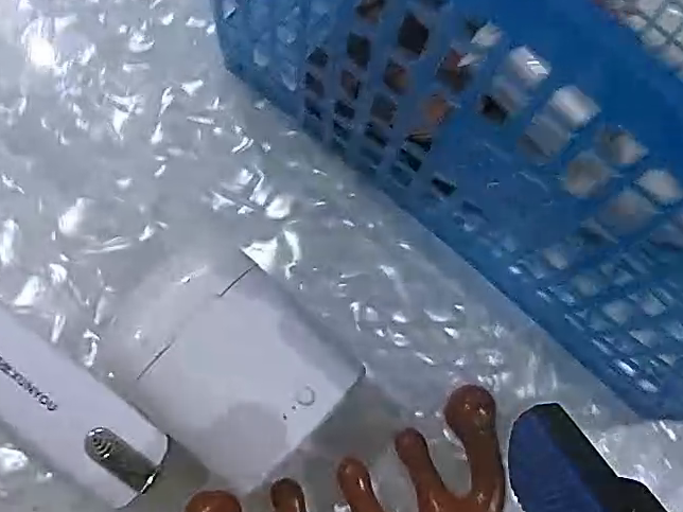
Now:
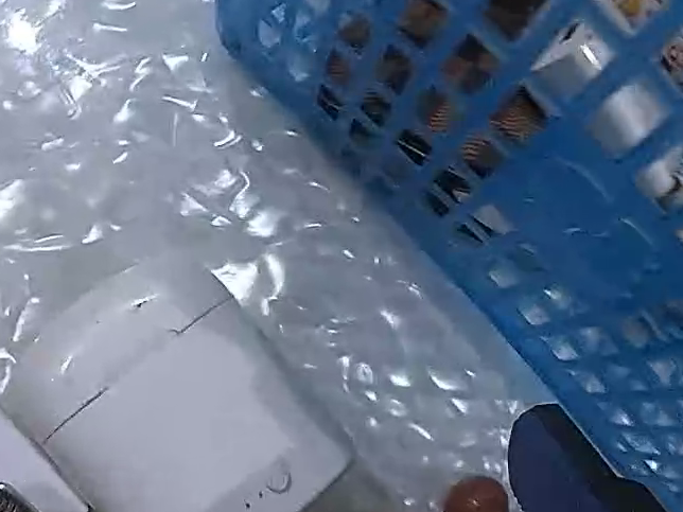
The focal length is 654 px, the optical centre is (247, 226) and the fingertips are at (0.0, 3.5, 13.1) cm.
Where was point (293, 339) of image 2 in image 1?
[311, 294]
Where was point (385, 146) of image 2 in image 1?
[359, 138]
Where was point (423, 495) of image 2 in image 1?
[429, 407]
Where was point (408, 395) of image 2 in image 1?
[409, 329]
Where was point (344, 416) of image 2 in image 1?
[358, 349]
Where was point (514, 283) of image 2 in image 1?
[476, 229]
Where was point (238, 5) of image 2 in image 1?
[232, 39]
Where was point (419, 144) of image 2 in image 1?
[380, 134]
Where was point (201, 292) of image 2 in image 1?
[234, 265]
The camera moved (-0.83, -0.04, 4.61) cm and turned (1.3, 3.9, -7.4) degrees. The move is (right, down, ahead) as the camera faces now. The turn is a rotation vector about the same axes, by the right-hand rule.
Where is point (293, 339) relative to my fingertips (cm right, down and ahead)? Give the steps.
Match in image 1: (311, 294)
Lens distortion: small
With the camera's turn undone = (311, 294) rotated by (-1.3, -3.9, 7.4) degrees = (256, 314)
Parallax in x = 256 − 293 = -37 px
Pixels from centre = 256 − 247 = 9 px
Depth = (focal length × move right − pixels from centre × move ahead) / parallax = (654 × (-0.83) − 9 × 4.61) / (-37) = (-542.82 − 41.49) / (-37) = -584.31 / (-37) = 15.8 cm
Right of the camera = (x − centre x) × depth / focal length = (293 − 247) × 15.8 / 654 = 1.1 cm
Down from the camera = (y − centre y) × depth / focal length = (339 − 226) × 15.8 / 654 = 2.7 cm
From the fingertips = (right, down, depth) − fingertips = (1.1, 2.7, 15.8) − (0.0, 3.5, 13.1) = (1.1, -0.8, 2.7) cm
Is that point where the fingertips would close? no
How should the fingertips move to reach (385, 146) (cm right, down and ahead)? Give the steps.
Match in image 1: (359, 138)
Lens distortion: small
With the camera's turn undone = (359, 138) rotated by (-1.3, -3.9, 7.4) degrees = (323, 166)
Parallax in x = 323 − 385 = -62 px
Pixels from centre = 323 − 247 = 76 px
Depth = (focal length × move right − pixels from centre × move ahead) / parallax = (654 × (-0.83) − 76 × 4.61) / (-62) = (-542.82 − 350.36) / (-62) = -893.18 / (-62) = 14.4 cm
Right of the camera = (x − centre x) × depth / focal length = (385 − 247) × 14.4 / 654 = 3.0 cm
Down from the camera = (y − centre y) × depth / focal length = (146 − 226) × 14.4 / 654 = -1.8 cm
From the fingertips = (right, down, depth) − fingertips = (3.0, -1.8, 14.4) − (0.0, 3.5, 13.1) = (3.0, -5.3, 1.3) cm
Is that point where the fingertips would close? no
